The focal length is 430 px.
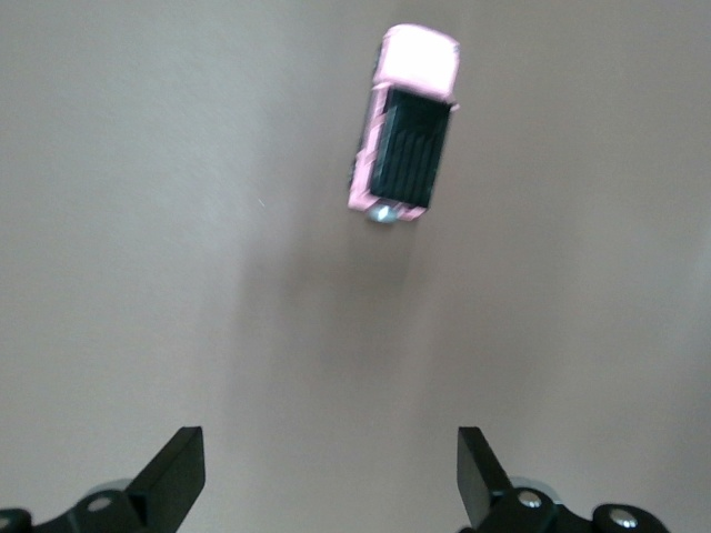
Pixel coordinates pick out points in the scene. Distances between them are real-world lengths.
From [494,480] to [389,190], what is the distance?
7.37 inches

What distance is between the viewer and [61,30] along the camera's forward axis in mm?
249

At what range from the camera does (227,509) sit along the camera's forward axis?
1.036 feet

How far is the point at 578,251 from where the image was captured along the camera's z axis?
1.085ft

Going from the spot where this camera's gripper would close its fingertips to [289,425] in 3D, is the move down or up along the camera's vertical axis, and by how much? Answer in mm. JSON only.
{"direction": "down", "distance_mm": 51}

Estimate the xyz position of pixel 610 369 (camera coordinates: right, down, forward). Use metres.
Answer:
(0.209, 0.081, 0.354)

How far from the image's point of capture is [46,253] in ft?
0.878

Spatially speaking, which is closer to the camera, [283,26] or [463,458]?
[463,458]

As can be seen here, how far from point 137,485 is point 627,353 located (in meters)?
0.370

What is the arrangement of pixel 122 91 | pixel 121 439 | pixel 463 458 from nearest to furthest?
pixel 463 458 < pixel 122 91 < pixel 121 439

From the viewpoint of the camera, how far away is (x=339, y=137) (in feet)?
0.934

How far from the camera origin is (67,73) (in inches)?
9.96

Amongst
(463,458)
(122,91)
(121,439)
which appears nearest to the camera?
(463,458)

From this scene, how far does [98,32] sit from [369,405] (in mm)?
300

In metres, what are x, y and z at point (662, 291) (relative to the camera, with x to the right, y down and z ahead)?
(0.249, 0.016, 0.349)

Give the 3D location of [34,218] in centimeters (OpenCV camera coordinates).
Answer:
(-20.0, -3.3, 26.3)

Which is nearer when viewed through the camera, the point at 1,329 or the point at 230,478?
the point at 1,329

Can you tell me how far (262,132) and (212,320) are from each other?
5.09 inches

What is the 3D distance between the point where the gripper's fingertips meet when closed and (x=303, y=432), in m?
0.167

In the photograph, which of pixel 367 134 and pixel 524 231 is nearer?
pixel 367 134

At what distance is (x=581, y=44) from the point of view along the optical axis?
30.3cm

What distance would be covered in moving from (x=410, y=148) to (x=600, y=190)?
0.537 feet

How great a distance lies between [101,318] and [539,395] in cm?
32.9

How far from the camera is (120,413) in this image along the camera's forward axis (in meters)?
0.292

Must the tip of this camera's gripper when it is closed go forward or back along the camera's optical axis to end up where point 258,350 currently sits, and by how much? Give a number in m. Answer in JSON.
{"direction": "forward", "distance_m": 0.137}

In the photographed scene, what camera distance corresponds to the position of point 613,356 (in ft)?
1.157

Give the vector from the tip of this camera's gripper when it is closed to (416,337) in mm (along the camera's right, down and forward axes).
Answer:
(53, -13, 156)
